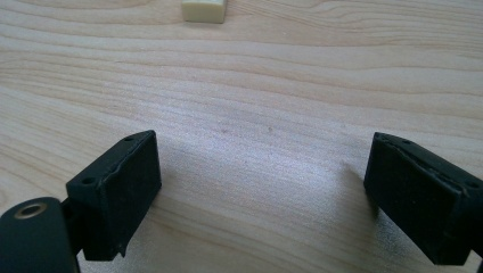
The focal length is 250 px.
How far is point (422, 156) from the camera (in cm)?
6.9
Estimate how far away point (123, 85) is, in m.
0.122
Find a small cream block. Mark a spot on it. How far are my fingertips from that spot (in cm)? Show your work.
Where the fingertips would meet: at (260, 150), depth ≈ 11.2 cm
Small cream block: at (196, 14), depth ≈ 13.7 cm
Forward = object depth − fingertip depth = 13.7 − 11.2 = 2.5 cm
Right of the fingertips ≈ -3.4 cm
Down from the fingertips ≈ -7.5 cm
Distance = √(forward² + right² + down²) = √(2.5² + (-3.4)² + (-7.5)²) = 8.6 cm
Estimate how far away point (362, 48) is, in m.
0.134
